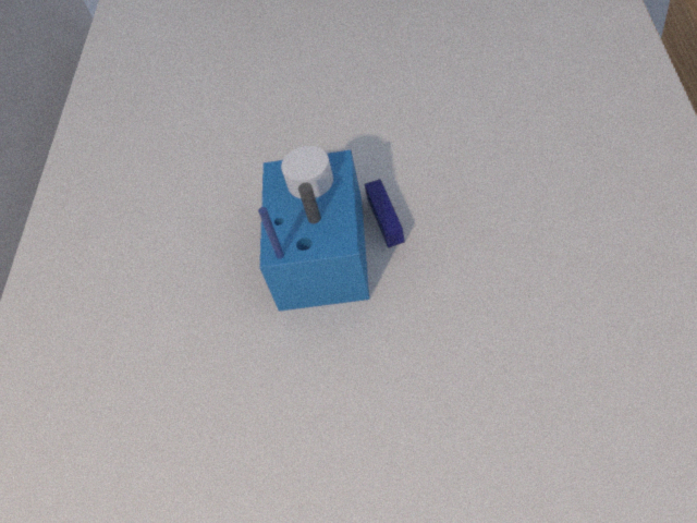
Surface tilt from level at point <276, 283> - 90 deg
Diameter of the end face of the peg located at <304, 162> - 4 centimeters
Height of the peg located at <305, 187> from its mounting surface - 4 centimeters
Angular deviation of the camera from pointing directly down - 38 deg
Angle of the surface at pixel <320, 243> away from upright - 90 deg
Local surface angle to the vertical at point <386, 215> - 89 deg
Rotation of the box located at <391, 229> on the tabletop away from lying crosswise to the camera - 74 deg
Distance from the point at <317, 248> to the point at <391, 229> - 8 centimeters
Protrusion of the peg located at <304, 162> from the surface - 2 centimeters
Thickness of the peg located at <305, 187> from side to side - 1 centimeter
